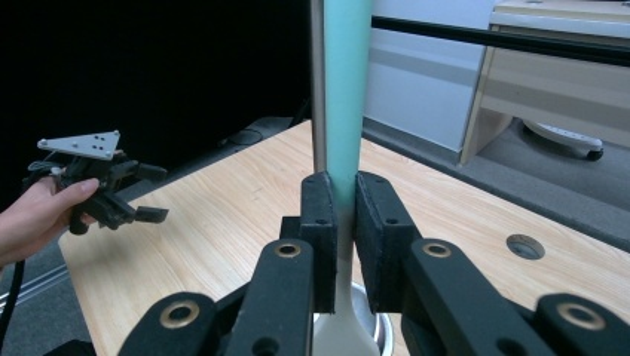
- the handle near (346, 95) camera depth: 84mm
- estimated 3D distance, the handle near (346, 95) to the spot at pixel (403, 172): 579mm
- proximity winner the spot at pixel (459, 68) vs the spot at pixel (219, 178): The spot at pixel (219, 178)
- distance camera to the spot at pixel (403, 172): 638mm
